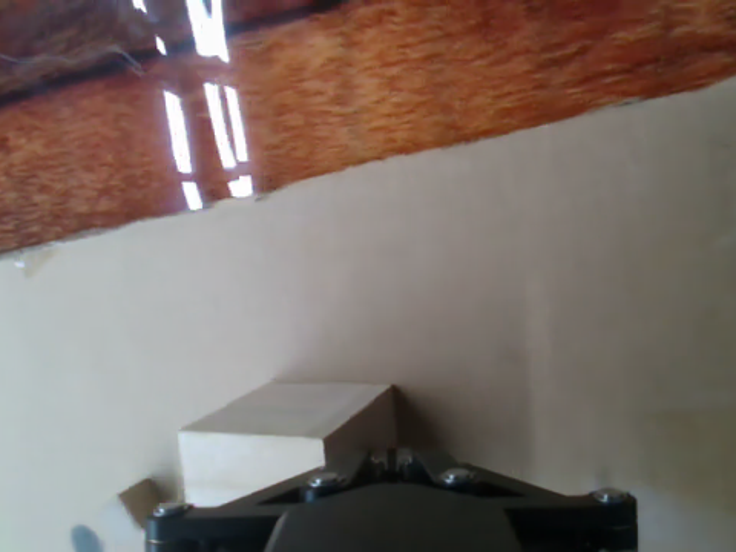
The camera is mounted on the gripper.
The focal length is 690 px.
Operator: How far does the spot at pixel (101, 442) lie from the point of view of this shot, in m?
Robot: 0.352 m, roughly.
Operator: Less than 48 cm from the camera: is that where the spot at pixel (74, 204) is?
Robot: Yep
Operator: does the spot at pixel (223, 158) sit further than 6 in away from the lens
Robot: Yep
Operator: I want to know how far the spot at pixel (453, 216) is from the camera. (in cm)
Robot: Roughly 25.9 cm from the viewpoint.
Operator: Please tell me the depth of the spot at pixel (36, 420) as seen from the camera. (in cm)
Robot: Its depth is about 37.0 cm.
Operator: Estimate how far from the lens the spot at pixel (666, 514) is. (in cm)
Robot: It's roughly 24.0 cm from the lens.
